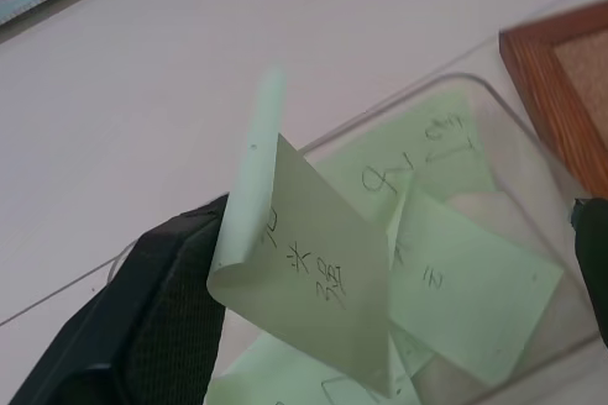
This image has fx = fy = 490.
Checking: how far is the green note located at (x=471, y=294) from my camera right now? Estimated at 181 mm.
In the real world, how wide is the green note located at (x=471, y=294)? It's about 57 mm across.
